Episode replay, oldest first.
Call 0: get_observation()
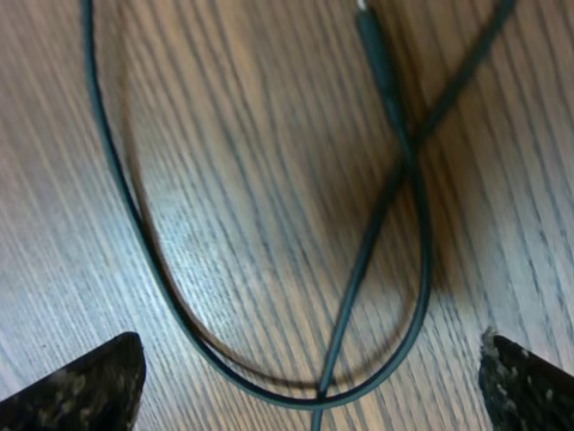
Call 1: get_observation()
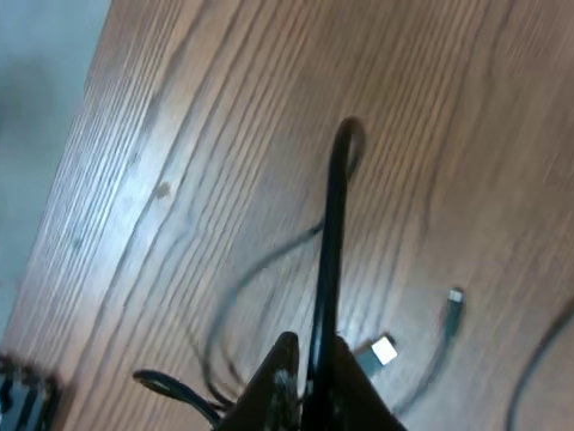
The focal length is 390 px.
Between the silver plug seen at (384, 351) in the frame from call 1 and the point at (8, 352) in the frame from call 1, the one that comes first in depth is the silver plug seen at (384, 351) in the frame from call 1.
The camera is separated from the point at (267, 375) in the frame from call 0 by 16.0 centimeters.
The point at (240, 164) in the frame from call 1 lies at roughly 27.3 centimeters from the camera.
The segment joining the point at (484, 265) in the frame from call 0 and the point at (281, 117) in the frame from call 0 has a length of 8.5 centimeters.
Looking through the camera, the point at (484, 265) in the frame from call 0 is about 12.7 centimeters away.
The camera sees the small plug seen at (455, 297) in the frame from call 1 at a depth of 25.2 centimeters.
